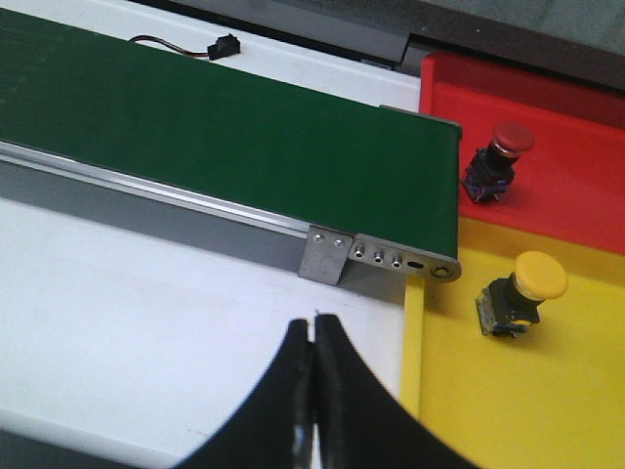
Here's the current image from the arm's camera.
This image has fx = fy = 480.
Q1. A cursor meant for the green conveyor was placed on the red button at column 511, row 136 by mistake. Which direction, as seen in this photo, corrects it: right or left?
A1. Left.

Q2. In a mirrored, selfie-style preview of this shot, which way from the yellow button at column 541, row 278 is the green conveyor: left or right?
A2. Right.

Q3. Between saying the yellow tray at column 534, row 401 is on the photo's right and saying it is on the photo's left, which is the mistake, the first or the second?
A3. The second.

